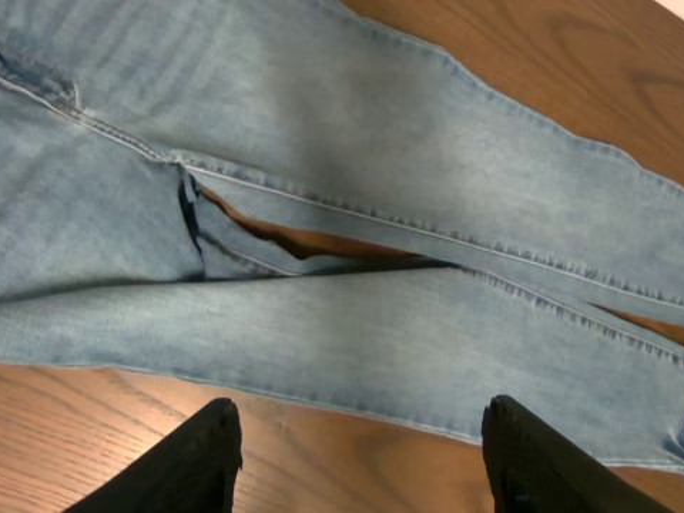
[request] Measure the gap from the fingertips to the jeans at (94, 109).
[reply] approx. 39 centimetres
